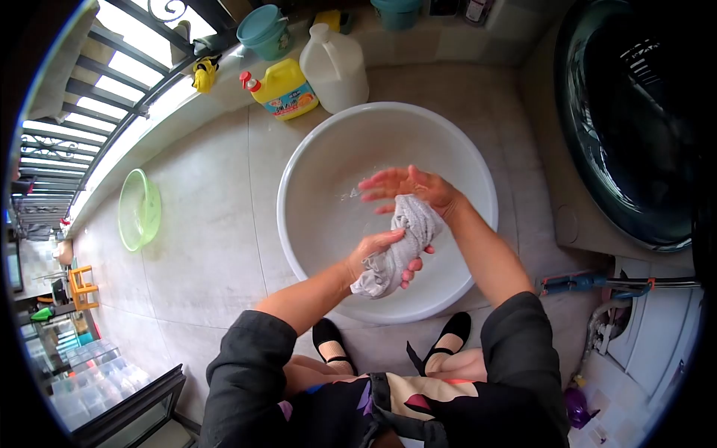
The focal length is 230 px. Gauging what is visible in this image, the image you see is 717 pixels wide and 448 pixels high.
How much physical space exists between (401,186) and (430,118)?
7.19 inches

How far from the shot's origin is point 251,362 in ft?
0.731

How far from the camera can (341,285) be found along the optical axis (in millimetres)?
339

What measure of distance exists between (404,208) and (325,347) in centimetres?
49.5

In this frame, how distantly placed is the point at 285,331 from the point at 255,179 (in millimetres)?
523

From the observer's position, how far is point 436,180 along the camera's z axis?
300 millimetres

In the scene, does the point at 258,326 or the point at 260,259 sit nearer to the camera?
the point at 258,326

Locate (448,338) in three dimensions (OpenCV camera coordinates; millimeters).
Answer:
(247, 295, 551)

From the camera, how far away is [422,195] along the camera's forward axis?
34.5 centimetres

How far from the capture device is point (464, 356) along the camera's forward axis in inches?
13.97

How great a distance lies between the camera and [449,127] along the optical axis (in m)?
0.401

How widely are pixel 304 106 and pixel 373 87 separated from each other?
0.223 metres

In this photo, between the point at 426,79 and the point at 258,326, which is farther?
the point at 426,79

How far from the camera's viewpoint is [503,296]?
0.281 m

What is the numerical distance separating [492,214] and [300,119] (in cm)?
59.9

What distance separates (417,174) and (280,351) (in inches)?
11.77

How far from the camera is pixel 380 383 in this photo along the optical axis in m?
0.262

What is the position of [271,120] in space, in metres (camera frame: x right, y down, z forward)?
(-0.287, -0.365, 0.650)

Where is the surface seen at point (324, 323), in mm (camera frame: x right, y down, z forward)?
(-101, 266, 624)

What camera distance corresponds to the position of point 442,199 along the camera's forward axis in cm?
32.2
